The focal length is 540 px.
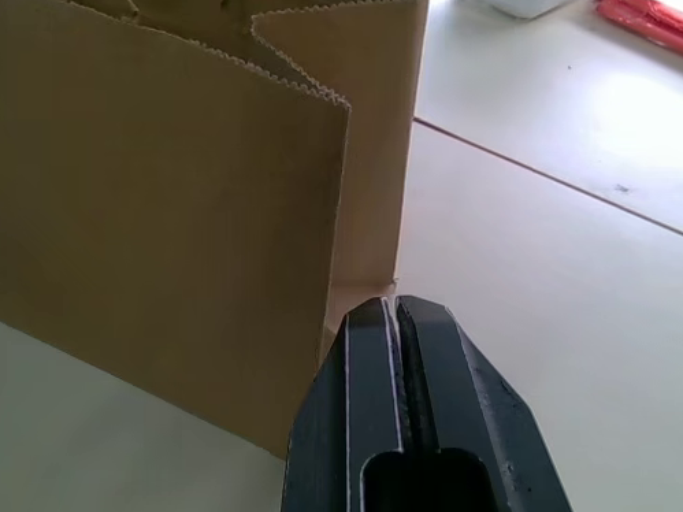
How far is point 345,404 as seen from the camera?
66 mm

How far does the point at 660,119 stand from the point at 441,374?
0.356 meters

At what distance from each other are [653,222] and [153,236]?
25.9 cm

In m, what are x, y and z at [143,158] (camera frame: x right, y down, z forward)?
(-0.041, -0.020, 0.113)

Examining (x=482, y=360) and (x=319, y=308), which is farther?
(x=319, y=308)

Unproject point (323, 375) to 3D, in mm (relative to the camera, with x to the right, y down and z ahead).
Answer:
(-2, 16, 72)

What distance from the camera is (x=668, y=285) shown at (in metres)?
0.247

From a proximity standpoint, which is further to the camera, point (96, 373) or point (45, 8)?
point (96, 373)

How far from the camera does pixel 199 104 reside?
0.331ft

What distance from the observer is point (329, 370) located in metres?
0.072

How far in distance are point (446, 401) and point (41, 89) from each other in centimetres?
10.6

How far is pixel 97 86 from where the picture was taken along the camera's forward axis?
10.9 cm

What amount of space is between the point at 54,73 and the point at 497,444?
0.110m

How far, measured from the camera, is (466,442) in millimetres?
61

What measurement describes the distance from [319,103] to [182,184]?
0.038 metres

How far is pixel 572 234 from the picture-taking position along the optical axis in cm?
26.2

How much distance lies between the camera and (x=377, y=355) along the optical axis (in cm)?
7.3

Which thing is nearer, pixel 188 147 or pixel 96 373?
pixel 188 147

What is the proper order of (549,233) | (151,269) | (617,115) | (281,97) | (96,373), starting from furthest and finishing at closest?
(617,115), (549,233), (96,373), (151,269), (281,97)

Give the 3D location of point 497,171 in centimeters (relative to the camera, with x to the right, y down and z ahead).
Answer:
(8.3, -4.5, 28.8)

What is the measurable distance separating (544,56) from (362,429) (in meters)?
0.391

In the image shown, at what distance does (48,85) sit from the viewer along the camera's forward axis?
0.114m

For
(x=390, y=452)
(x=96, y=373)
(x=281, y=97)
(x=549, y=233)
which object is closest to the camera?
(x=390, y=452)
